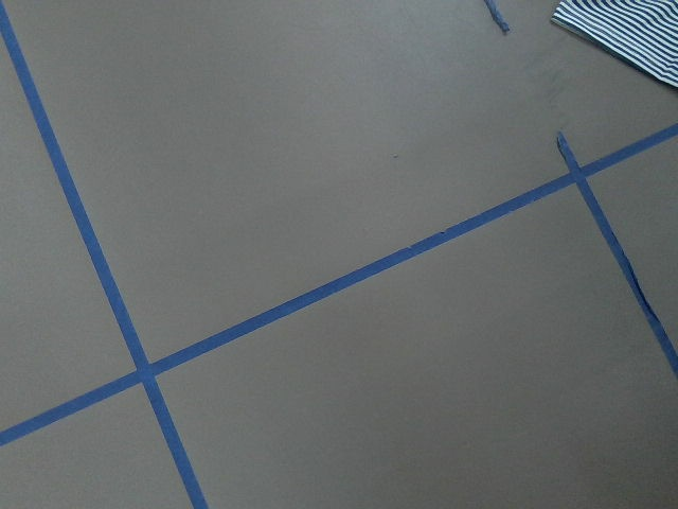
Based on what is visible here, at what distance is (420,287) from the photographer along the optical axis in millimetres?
414

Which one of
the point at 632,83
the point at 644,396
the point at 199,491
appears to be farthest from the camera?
the point at 632,83

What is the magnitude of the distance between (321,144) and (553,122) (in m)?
0.211

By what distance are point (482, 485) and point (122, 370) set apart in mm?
301

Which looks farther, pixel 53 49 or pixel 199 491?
pixel 53 49

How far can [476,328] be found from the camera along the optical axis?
41.3 cm

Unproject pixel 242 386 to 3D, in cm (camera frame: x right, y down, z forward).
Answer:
(-7.7, 10.3, 39.2)

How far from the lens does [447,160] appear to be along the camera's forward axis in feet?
1.415

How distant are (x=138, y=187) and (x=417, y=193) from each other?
0.235 m

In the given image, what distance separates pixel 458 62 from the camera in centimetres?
44.5

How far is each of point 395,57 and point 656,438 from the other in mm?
396

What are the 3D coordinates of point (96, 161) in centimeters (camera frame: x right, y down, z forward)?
(-20.1, -7.9, 40.7)

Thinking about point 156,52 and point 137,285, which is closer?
point 137,285

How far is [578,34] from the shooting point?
45.9 cm

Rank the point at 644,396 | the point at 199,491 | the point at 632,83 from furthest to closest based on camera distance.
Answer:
the point at 632,83 > the point at 644,396 > the point at 199,491

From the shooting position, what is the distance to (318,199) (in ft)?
1.370

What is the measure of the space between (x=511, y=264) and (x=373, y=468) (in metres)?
0.204

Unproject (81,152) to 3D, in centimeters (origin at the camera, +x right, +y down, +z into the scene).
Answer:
(-21.4, -8.7, 40.7)

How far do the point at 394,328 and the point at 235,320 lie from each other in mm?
130

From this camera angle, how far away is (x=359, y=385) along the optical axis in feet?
1.310

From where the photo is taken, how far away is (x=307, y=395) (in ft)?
1.296

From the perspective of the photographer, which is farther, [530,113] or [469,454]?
[530,113]

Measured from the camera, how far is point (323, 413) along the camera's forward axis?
1.293 ft
